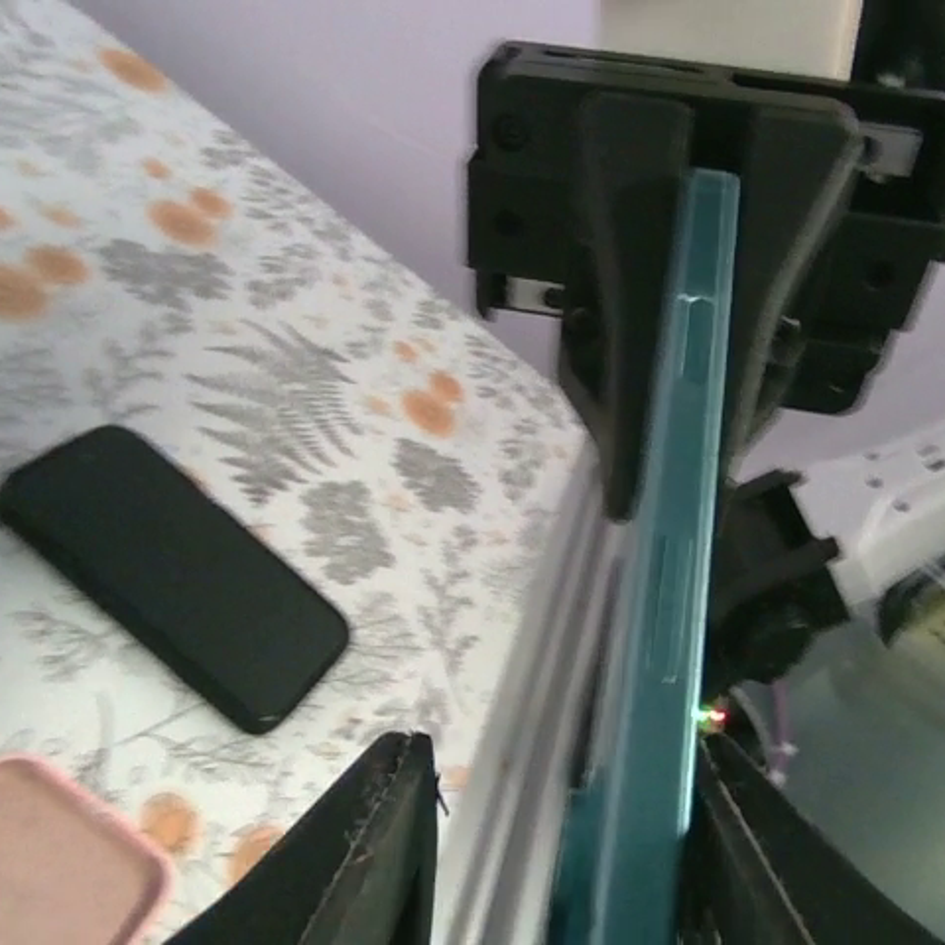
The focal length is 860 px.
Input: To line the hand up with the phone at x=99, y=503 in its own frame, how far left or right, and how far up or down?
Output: left: 0.192m, down: 0.092m
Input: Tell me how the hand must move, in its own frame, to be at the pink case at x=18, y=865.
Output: left: 0.170m, down: 0.156m, forward: 0.117m
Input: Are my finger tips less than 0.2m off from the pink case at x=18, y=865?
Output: no
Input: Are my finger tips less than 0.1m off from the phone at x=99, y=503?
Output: no
